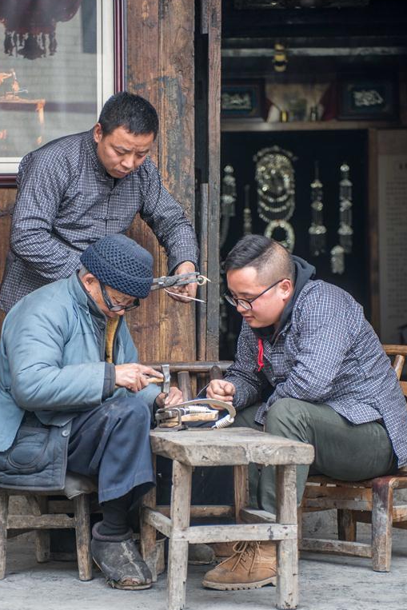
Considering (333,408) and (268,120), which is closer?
(333,408)

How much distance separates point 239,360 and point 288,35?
4437mm

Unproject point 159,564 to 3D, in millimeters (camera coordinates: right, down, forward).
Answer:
(-169, 997, 3814)

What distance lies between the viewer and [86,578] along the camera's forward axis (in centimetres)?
374

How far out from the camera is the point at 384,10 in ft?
24.8

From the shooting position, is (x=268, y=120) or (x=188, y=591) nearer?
(x=188, y=591)

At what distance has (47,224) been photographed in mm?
4189

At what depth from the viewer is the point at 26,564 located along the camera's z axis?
4.10 m

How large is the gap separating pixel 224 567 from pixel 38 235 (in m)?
1.55

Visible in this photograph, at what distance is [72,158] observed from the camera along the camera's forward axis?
430cm

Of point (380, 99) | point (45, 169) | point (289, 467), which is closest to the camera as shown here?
point (289, 467)

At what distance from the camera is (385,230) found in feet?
27.3

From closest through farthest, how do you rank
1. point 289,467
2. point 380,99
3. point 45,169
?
point 289,467
point 45,169
point 380,99

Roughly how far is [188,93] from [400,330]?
3.95m

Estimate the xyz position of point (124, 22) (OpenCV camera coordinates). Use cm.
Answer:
(-38, -136, 478)

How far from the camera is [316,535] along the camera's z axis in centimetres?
484

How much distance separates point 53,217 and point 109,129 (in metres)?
0.45

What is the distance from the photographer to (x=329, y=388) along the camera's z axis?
3.76 m

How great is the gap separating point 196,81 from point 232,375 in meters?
1.60

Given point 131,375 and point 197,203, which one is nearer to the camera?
point 131,375

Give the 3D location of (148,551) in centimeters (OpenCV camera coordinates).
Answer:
(-21, 94, 377)

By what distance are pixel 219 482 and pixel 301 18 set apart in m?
4.39

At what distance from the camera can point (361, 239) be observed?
854 cm
